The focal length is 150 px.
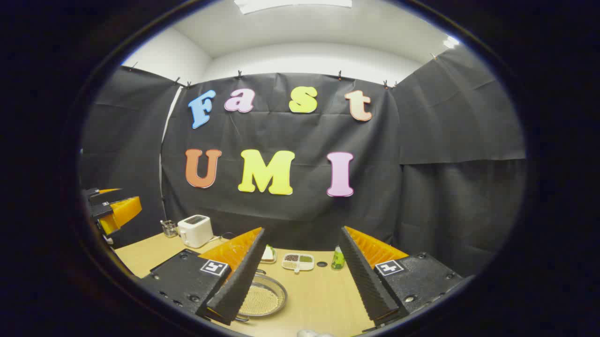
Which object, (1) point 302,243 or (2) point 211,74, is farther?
(2) point 211,74

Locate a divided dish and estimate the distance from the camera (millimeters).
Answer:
(298, 262), 640 millimeters

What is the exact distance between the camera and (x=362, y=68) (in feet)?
3.437

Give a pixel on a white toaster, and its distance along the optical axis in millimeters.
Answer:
(194,230), 601 millimeters

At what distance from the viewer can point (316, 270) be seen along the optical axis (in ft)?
1.913

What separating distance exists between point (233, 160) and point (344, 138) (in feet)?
2.588

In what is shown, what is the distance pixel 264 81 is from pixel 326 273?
61.85 inches

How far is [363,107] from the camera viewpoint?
0.978 metres

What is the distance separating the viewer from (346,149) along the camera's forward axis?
95.9cm

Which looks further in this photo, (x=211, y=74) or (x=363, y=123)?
(x=211, y=74)

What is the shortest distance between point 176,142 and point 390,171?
1672 millimetres

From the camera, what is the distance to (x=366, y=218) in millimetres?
895

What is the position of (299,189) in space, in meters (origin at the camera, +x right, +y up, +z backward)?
(-0.011, -0.124, -0.944)

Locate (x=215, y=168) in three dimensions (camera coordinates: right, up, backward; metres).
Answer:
(-0.590, 0.030, -0.927)

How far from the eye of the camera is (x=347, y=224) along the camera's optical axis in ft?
2.970

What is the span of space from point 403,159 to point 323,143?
58.8 centimetres

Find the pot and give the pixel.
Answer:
(262, 299)

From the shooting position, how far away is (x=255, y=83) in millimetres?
1042

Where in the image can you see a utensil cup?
[168,228]

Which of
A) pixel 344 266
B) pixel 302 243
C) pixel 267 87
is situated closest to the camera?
pixel 344 266

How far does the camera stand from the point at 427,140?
64.3 centimetres
